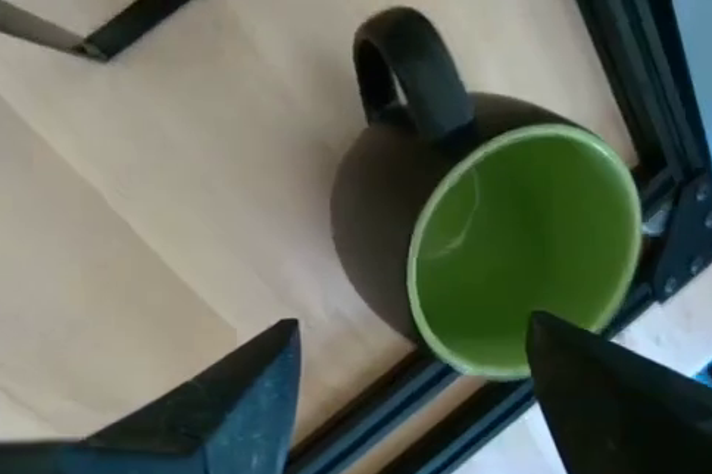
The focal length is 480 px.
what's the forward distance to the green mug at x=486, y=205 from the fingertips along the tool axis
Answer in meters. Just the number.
0.110
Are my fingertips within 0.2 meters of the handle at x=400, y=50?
Yep.
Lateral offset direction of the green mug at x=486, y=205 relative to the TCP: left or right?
right
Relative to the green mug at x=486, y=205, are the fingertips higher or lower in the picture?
Lower.
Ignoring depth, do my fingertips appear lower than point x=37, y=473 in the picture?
Nope.
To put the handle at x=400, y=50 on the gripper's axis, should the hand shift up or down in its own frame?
up
